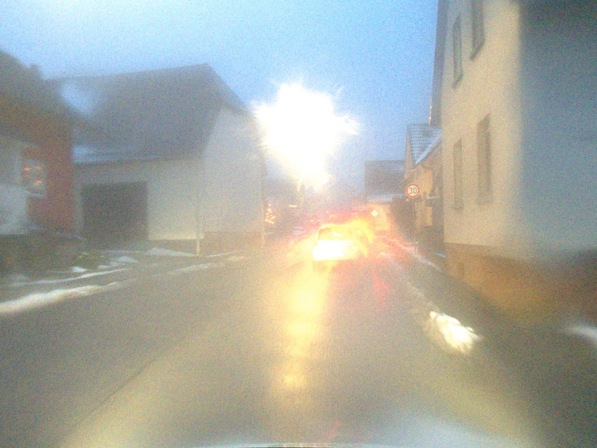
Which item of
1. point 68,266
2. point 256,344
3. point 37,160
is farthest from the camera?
point 37,160

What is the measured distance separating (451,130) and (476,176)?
3.08 metres

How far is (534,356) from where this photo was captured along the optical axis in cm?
684

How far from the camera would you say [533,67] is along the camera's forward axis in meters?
8.04

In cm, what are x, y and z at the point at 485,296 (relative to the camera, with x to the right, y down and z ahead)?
(337, 125, 1093)

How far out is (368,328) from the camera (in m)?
8.78

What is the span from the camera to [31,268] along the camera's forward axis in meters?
17.7

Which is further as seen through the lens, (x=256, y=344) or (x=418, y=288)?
(x=418, y=288)

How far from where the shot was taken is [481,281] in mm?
11878

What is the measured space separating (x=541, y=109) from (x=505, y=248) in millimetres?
2359

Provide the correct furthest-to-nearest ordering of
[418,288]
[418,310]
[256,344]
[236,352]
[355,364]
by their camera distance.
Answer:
1. [418,288]
2. [418,310]
3. [256,344]
4. [236,352]
5. [355,364]

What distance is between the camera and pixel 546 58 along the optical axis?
8.33 m

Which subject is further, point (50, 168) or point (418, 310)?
point (50, 168)

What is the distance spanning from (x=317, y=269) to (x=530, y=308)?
36.4 ft

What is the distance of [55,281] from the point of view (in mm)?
15569

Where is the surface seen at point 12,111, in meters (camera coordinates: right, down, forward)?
(-9.04, -3.38, 18.81)

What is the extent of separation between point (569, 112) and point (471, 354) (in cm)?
354

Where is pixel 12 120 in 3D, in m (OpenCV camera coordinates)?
(-8.98, -3.09, 18.66)

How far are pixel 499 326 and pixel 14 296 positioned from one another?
8.66 meters

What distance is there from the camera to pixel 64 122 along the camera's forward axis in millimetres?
20637

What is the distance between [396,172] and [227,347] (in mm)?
18977

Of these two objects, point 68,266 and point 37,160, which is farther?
point 37,160

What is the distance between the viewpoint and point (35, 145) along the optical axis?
16.6m
